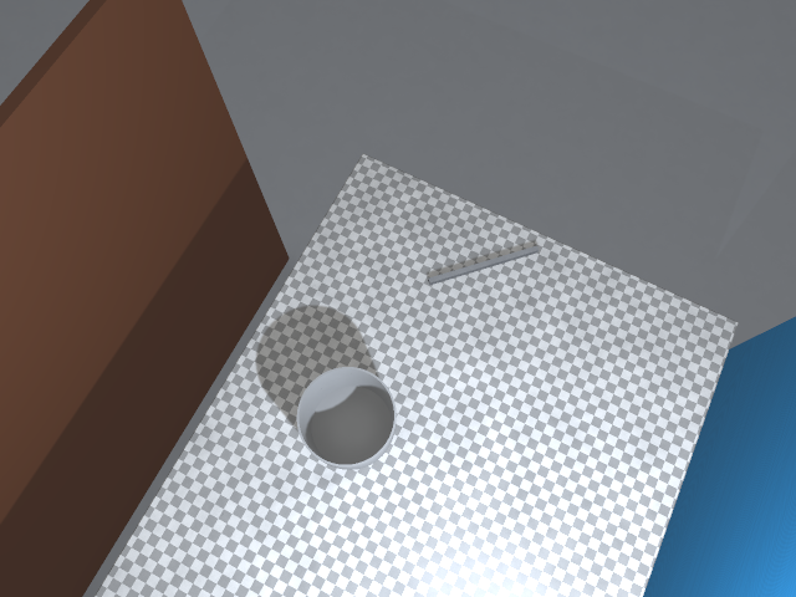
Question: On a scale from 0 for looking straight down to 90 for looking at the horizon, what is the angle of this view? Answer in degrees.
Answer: 19 deg.

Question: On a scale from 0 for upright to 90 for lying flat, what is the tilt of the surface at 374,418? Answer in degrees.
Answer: 90 deg.

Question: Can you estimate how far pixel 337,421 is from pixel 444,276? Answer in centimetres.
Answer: 28 cm.

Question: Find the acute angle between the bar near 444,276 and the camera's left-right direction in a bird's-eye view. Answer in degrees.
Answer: 18 deg.

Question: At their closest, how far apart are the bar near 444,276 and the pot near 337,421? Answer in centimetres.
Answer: 19 cm.

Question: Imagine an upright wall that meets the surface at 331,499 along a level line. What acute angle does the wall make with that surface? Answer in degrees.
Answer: 90 deg.

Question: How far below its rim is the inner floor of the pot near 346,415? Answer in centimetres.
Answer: 10 cm.

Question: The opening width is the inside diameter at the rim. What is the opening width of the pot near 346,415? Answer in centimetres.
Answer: 13 cm.

